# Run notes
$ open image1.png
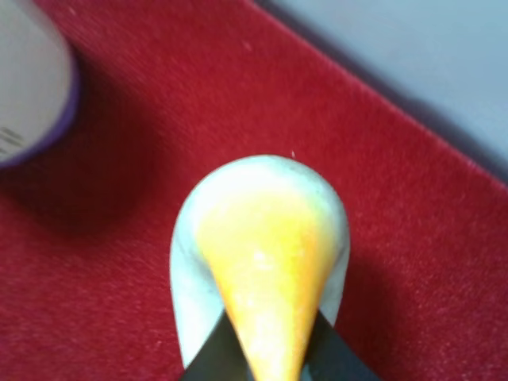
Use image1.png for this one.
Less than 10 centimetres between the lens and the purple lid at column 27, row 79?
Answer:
no
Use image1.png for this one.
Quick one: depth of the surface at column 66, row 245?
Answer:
18.5 centimetres
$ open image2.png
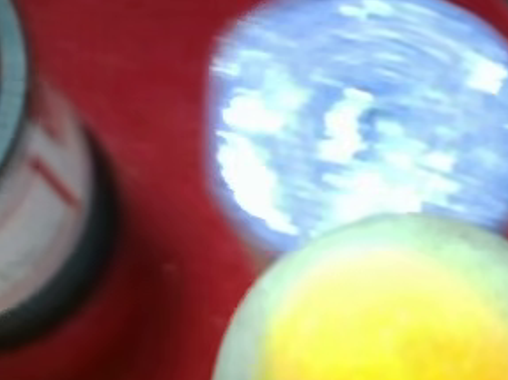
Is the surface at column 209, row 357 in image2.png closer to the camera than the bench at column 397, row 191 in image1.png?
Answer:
no
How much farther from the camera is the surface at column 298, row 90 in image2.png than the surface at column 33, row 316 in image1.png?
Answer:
3.0 centimetres
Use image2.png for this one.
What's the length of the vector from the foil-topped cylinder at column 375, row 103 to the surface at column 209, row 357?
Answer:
12.5 centimetres
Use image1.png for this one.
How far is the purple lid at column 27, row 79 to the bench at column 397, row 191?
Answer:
13.2 centimetres
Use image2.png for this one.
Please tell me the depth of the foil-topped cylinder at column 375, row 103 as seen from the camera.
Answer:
21.0 centimetres
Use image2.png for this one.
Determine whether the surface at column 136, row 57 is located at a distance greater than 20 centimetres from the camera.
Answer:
yes
